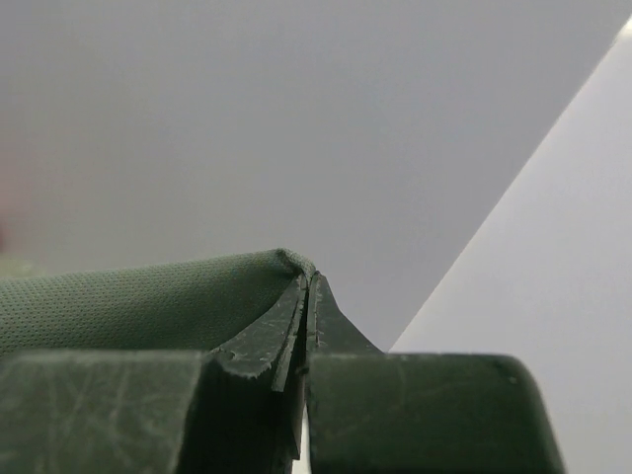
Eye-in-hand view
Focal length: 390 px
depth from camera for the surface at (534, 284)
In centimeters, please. 51.6 centimeters
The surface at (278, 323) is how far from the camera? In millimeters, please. 95 millimeters
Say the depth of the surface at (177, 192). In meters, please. 0.748 meters
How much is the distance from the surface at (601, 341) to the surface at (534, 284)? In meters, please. 0.131 meters
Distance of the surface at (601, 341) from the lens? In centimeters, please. 39.1 centimeters
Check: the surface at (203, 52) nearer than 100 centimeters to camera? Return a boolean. true
